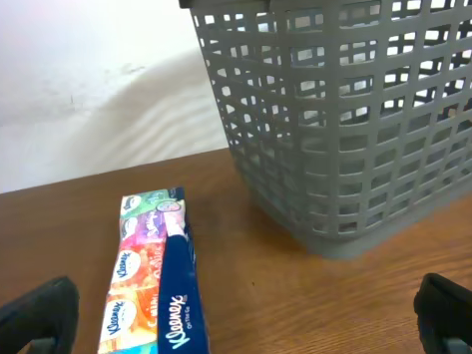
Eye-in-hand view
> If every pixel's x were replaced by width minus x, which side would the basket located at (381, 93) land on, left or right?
left
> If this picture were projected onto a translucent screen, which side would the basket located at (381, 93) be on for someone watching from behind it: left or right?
left
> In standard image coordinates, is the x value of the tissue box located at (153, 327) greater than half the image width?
no
